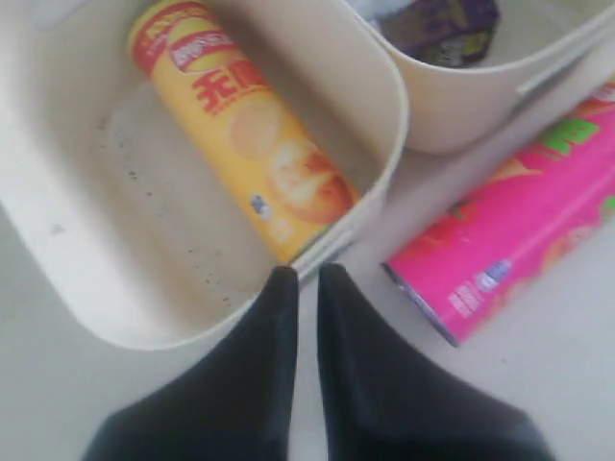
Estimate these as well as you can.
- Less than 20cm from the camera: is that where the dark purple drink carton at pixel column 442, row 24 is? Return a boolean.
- false
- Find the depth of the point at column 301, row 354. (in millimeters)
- It's roughly 343mm from the lens.
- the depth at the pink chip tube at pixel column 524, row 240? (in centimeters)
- That's 26.4cm.
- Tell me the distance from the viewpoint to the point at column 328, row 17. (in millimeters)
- About 245mm.
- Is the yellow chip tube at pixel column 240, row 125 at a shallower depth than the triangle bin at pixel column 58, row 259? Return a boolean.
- false
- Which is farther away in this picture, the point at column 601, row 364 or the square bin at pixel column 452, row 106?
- The point at column 601, row 364 is further.
